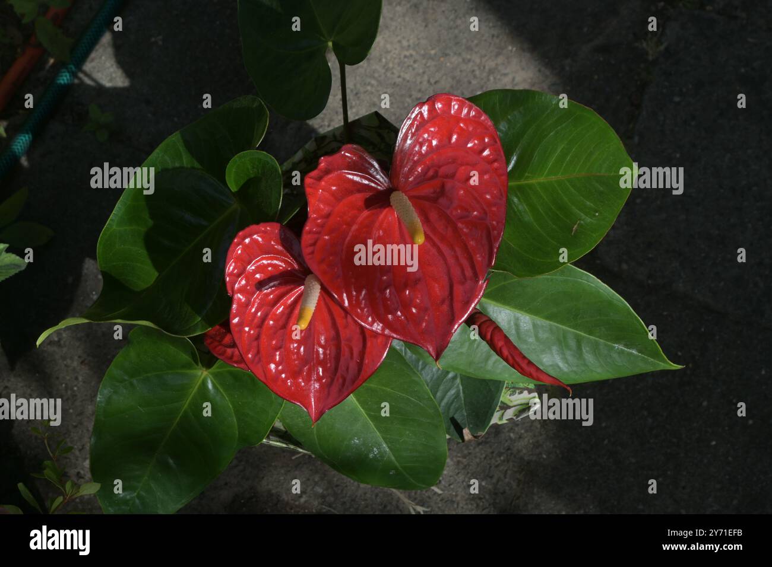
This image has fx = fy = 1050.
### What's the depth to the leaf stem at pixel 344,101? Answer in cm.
~61.3 cm

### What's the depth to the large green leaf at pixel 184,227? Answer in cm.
~58.5 cm

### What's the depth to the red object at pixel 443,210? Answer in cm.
~52.7 cm

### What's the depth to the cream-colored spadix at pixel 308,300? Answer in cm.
~52.1 cm

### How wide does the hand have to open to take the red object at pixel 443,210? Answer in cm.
~10.2 cm

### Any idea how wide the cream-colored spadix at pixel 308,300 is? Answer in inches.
~0.3 in

